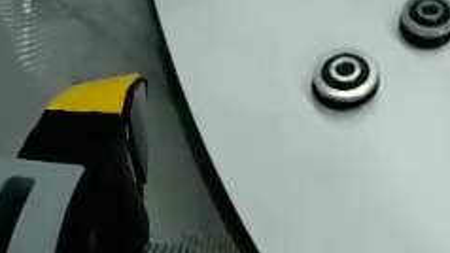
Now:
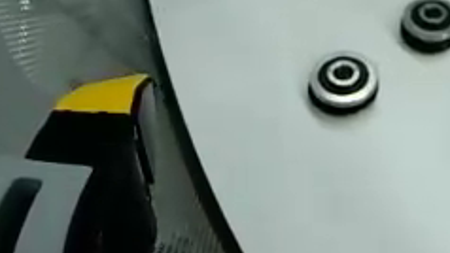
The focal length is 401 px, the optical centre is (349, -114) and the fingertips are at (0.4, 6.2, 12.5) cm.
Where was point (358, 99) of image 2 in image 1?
[359, 94]
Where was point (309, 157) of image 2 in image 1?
[313, 154]
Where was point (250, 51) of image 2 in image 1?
[254, 50]
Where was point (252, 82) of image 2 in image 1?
[255, 79]
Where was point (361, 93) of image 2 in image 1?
[363, 88]
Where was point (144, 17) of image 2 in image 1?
[150, 19]
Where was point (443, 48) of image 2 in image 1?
[440, 43]
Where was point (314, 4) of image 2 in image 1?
[315, 3]
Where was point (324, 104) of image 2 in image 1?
[327, 100]
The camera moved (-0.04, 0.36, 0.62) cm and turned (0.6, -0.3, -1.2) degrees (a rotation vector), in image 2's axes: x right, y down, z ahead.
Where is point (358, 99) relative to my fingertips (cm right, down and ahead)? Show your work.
Match in image 1: (359, 94)
Lens distortion: too large to triangulate
Estimated depth: about 21.0 cm
Right of the camera: about 0.5 cm
Down from the camera: about 12.4 cm
Offset = (right, down, depth) - fingertips = (0.5, 12.4, 21.0) - (0.4, 6.2, 12.5) = (0.1, 6.2, 8.5) cm
Between the fingers? no
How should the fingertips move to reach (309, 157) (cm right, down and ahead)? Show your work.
Match in image 1: (313, 154)
Lens distortion: too large to triangulate
Estimated depth: about 18.9 cm
Right of the camera: about -2.3 cm
Down from the camera: about 15.4 cm
Offset = (right, down, depth) - fingertips = (-2.3, 15.4, 18.9) - (0.4, 6.2, 12.5) = (-2.7, 9.2, 6.4) cm
Between the fingers? no
